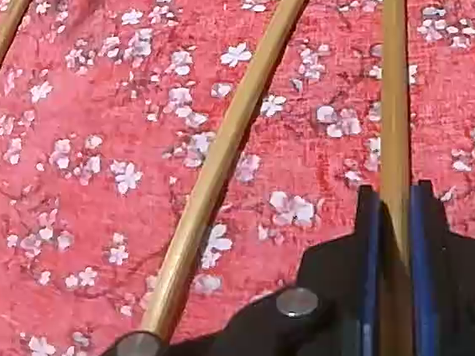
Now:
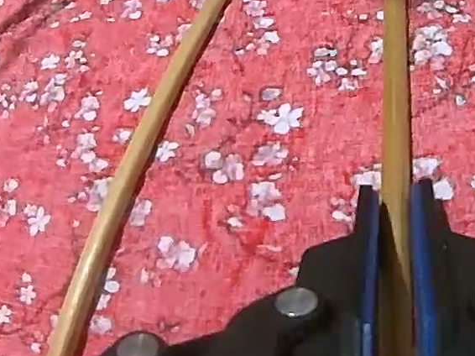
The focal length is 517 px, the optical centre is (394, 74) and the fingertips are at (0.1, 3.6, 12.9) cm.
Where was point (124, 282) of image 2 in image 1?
[237, 239]
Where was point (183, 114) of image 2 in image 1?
[288, 69]
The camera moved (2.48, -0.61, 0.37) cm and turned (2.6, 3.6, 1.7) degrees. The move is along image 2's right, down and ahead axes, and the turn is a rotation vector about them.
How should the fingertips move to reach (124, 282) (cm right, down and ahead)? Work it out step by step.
Match in image 1: (237, 239)
Lens distortion: too large to triangulate
Depth: about 12.2 cm
Right of the camera: about -7.6 cm
Down from the camera: about 5.8 cm
From the fingertips = (right, down, depth) - fingertips = (-7.6, 5.8, 12.2) - (0.1, 3.6, 12.9) = (-7.7, 2.2, -0.7) cm
Is that point where the fingertips would close? no
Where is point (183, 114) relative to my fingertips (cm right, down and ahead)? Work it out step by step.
Match in image 1: (288, 69)
Lens distortion: too large to triangulate
Depth: about 15.8 cm
Right of the camera: about -6.9 cm
Down from the camera: about 1.3 cm
From the fingertips = (right, down, depth) - fingertips = (-6.9, 1.3, 15.8) - (0.1, 3.6, 12.9) = (-7.0, -2.3, 2.9) cm
Is that point where the fingertips would close? no
